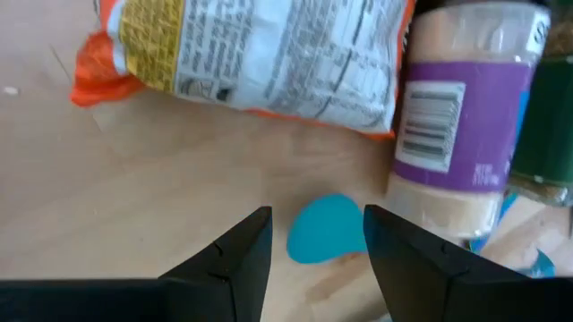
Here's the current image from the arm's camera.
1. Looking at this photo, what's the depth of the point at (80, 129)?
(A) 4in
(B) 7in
A
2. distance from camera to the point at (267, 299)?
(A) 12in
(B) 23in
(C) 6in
C
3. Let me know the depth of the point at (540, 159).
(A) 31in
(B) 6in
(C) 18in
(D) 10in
B
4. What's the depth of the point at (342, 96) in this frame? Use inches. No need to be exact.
4in
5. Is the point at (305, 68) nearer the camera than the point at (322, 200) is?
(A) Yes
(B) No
A
